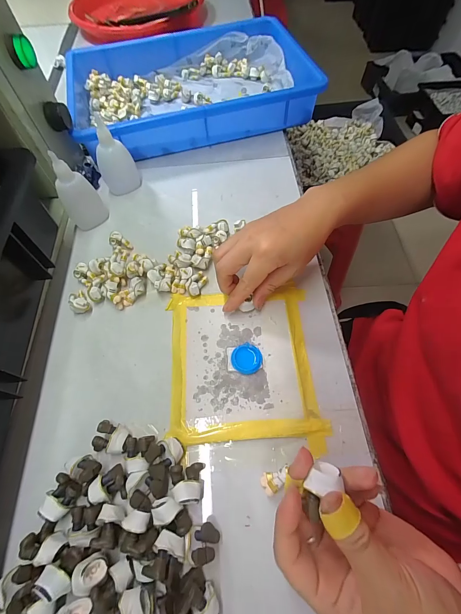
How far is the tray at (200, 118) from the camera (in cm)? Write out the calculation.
Opposite edges: (68, 110), (319, 67)
True span ~ 41.4 cm
Apparent span = sqrt((319 - 68)**2 + (110 - 67)**2) = 255 px
Focal length ~ 290 px
Distance from the camera = focal length * true span / apparent span = 290 * 41.4 / 255 = 47.1 cm
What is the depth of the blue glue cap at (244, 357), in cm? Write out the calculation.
Opposite edges: (230, 359), (262, 359)
True span ~ 3.2 cm
Apparent span = 262 - 230 = 32 px
Distance from the camera = focal length * true span / apparent span = 290 * 3.2 / 32 = 29.0 cm
